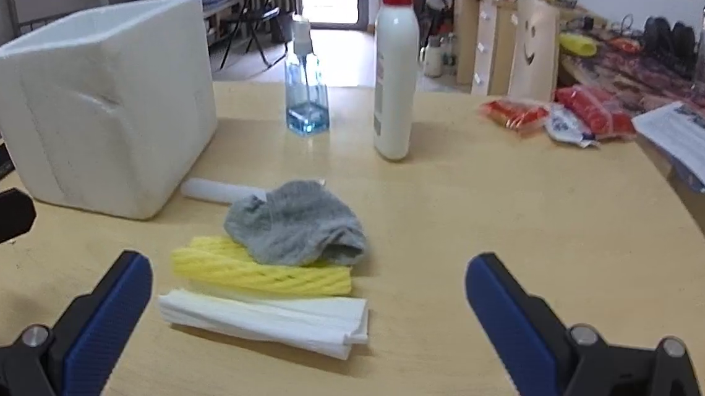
est. length of the blue sanitizer bottle at pixel [306, 90]: 126 mm
the blue sanitizer bottle at pixel [306, 90] aperture needed: 39 mm
Euclidean the white foam tube at pixel [215, 190]–the blue sanitizer bottle at pixel [306, 90]: 146 mm
closest between the white pump bottle at pixel [396, 71] and the blue sanitizer bottle at pixel [306, 90]: The white pump bottle
the crumpled grey sock camera depth: 249 mm
measured depth of the white foam tube: 321 mm
